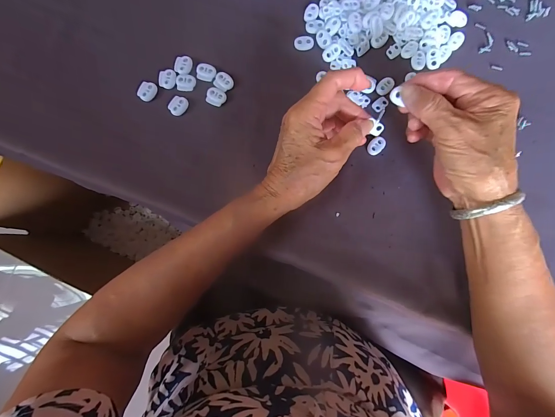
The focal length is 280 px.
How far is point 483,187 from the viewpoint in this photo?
0.220 m

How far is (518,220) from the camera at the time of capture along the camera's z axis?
0.721 feet

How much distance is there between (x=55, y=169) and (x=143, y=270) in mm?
185

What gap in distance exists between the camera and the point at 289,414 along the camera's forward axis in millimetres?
213

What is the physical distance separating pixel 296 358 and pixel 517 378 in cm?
19.5

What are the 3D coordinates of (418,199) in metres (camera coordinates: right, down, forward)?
(0.154, -0.010, 0.301)

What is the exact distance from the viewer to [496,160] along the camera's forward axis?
212 mm

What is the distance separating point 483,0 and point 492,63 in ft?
0.269

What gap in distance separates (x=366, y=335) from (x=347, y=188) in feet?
0.636

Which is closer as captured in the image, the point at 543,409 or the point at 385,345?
the point at 543,409

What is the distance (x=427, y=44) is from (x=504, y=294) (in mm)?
275

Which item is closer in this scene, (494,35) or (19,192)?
(494,35)

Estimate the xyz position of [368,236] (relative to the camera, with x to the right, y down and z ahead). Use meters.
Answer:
(0.098, 0.030, 0.295)

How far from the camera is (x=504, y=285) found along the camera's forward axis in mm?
238

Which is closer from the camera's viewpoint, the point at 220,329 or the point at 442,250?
the point at 442,250

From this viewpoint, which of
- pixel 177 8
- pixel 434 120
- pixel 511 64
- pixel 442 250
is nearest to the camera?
pixel 434 120

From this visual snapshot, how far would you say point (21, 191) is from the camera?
61.3 centimetres

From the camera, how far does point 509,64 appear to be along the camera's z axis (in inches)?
12.65

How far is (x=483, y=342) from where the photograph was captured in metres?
0.264

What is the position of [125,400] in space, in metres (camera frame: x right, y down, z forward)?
(-0.139, 0.176, 0.254)

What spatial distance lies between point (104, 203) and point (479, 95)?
93.1 cm

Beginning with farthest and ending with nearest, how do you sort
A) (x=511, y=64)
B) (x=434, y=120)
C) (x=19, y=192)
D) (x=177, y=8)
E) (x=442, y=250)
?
1. (x=19, y=192)
2. (x=177, y=8)
3. (x=511, y=64)
4. (x=442, y=250)
5. (x=434, y=120)

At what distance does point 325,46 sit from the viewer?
318 mm
